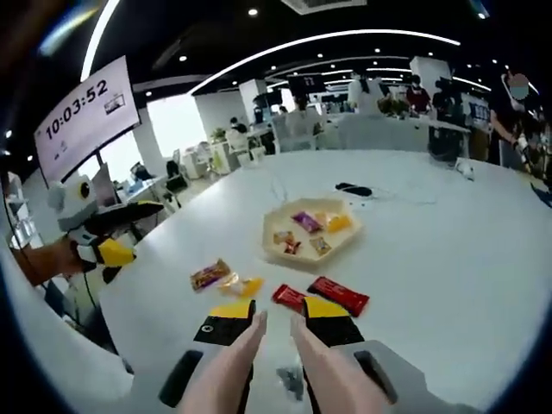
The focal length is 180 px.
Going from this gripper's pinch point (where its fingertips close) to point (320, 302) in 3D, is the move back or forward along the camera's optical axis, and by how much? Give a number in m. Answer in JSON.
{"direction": "back", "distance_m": 0.030}

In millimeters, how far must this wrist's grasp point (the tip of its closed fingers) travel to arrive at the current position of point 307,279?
182

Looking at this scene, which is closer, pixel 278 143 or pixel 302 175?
pixel 302 175

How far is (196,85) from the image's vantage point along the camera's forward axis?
4.058 m

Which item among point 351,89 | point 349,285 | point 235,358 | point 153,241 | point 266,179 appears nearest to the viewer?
point 235,358

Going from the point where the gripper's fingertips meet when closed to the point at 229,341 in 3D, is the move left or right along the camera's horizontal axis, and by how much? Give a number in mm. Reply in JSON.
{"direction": "left", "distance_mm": 32}

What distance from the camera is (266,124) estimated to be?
4.208m

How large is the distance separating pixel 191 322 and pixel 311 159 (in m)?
0.861

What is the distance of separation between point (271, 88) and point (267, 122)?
332.7 cm

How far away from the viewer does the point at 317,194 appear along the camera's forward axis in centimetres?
54.8

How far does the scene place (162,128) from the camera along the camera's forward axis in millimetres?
3921

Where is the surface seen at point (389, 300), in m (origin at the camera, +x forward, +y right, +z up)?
(0.215, 0.164, -0.130)

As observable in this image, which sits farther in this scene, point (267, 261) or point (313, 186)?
point (313, 186)

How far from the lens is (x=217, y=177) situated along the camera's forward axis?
13.386 ft

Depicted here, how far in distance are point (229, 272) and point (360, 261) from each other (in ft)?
0.824

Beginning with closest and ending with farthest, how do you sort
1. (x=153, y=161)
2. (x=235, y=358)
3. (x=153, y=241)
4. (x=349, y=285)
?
(x=235, y=358), (x=349, y=285), (x=153, y=241), (x=153, y=161)

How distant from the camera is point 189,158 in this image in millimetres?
4145

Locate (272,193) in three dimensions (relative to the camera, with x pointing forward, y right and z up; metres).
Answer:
(0.625, -0.025, 0.069)

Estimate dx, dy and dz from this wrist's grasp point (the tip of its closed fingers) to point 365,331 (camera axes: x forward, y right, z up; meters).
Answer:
(0.060, 0.104, -0.103)

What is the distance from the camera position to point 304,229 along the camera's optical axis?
0.402 m

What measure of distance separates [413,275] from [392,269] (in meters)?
0.041

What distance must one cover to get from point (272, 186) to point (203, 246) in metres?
0.344

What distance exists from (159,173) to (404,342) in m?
5.337

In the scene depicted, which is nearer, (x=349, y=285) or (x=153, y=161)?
(x=349, y=285)

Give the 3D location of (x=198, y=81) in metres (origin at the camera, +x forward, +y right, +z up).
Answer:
(3.973, -2.394, 3.927)

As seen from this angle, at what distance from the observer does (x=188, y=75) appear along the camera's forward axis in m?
3.151

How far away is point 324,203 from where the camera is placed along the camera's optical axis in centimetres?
44.2
